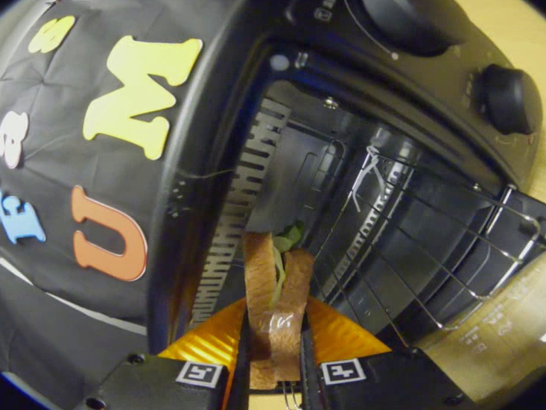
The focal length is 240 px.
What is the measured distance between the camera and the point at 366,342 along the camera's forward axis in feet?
0.264

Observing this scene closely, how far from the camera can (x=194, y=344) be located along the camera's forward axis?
3.21 inches

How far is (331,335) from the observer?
0.291 feet

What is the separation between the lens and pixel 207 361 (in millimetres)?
71
